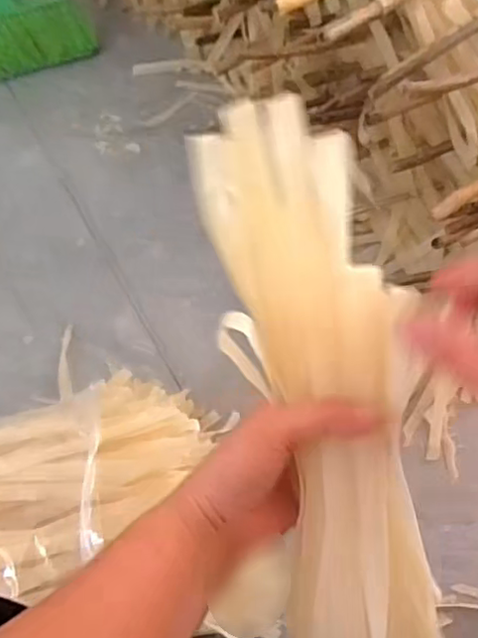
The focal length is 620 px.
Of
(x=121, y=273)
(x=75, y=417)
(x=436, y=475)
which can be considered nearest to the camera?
(x=75, y=417)

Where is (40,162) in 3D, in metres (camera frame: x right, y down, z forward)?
(-0.331, -0.252, 1.222)

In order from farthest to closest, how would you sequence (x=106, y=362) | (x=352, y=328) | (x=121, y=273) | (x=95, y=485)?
(x=121, y=273) → (x=106, y=362) → (x=95, y=485) → (x=352, y=328)

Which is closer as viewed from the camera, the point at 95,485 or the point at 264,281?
the point at 264,281

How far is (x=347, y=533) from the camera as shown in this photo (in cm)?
31.7

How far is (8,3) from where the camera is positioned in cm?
132.5

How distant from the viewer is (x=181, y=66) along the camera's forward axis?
1351 mm

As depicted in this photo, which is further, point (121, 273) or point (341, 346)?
point (121, 273)

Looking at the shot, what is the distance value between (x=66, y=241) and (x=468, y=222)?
2.102 feet

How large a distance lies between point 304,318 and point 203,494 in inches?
4.37

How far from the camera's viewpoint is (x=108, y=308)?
1027 millimetres

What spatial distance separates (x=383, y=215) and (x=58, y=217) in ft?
1.767

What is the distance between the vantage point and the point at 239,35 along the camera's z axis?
125.7 cm

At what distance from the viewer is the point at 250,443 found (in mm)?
319

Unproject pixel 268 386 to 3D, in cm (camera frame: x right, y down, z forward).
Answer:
(1.7, 3.8, 34.0)

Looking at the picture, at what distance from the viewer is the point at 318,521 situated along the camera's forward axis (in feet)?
1.057

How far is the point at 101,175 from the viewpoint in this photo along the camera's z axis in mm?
1189

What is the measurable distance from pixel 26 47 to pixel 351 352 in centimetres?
119.7

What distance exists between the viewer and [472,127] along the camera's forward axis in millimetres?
896

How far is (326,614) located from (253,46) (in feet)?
3.513

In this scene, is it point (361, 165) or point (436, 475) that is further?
point (361, 165)

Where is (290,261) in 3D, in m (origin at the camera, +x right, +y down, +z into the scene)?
(0.030, -0.029, 0.353)

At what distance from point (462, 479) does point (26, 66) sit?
1112 millimetres
